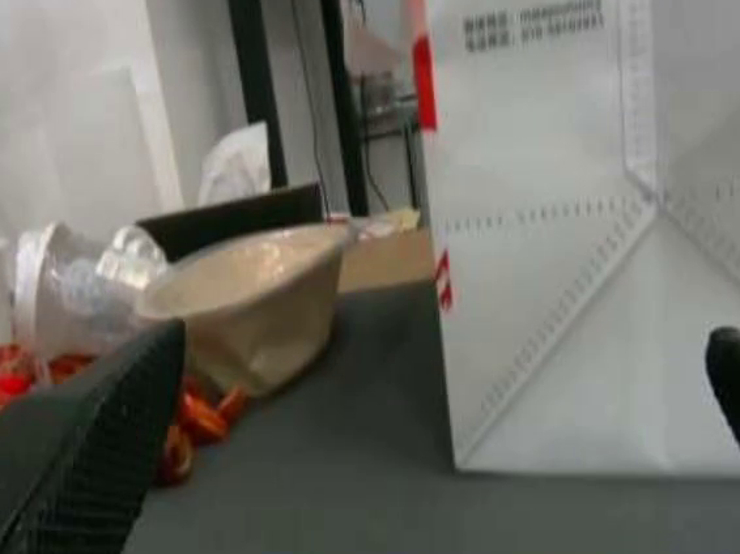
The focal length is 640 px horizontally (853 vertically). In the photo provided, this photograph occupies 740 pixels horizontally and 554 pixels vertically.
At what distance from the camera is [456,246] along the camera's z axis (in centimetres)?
28.1

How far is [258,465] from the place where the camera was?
35.4 centimetres

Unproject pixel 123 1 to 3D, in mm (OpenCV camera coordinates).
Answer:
(-336, -280, 885)

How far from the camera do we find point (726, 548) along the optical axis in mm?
212

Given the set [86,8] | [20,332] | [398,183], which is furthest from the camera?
[398,183]

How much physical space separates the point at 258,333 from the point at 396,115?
5.312 ft

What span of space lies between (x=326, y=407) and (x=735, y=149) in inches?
10.11

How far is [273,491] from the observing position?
1.072ft

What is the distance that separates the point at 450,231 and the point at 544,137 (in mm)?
50

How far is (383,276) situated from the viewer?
66.9cm

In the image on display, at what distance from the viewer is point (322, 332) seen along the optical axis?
0.469 metres

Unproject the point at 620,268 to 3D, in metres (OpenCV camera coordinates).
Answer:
(0.103, -0.002, 0.258)

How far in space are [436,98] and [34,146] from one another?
87.4cm

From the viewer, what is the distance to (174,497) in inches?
13.66

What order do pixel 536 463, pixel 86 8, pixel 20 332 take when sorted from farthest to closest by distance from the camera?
pixel 86 8, pixel 20 332, pixel 536 463

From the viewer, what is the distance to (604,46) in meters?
0.248

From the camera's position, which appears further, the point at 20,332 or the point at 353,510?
the point at 20,332

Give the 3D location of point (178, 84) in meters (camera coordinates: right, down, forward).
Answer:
(-0.277, -0.208, 0.936)

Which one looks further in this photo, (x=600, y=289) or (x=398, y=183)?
(x=398, y=183)

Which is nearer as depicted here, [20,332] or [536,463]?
[536,463]

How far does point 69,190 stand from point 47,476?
0.942 metres

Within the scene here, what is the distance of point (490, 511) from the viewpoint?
0.265 meters

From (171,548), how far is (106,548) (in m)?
0.233
